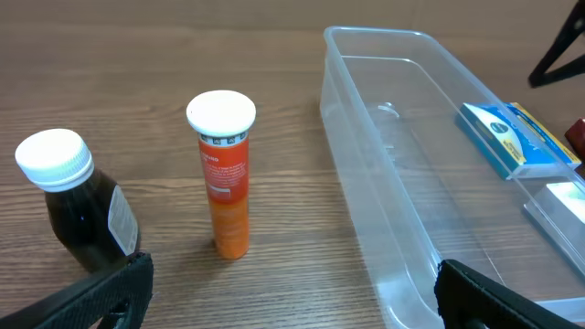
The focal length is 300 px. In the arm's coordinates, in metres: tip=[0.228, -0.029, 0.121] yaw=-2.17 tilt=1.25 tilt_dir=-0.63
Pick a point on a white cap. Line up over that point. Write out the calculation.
White cap: at (51, 154)
Where the gripper would land: below the image
Error right in the image ≈ -0.120 m
Error up in the image ≈ 0.064 m
Image right, in the arm's axes = (cos(yaw), sin(yaw)) = (cos(-2.17), sin(-2.17)) = (-0.564, -0.826)
Image up, in the arm's axes = (-sin(yaw), cos(yaw)) = (0.826, -0.564)
Move = error right × image right + error up × image up = -0.120 × (-0.564, -0.826) + 0.064 × (0.826, -0.564) = (0.121, 0.063) m
New position = tip + move = (0.228, -0.029) + (0.121, 0.063) = (0.349, 0.034) m
Distance to move = √(0.121² + 0.063²) = 0.136 m
Already lined up (within 0.02 m)? 0.136 ≥ 0.02, so no
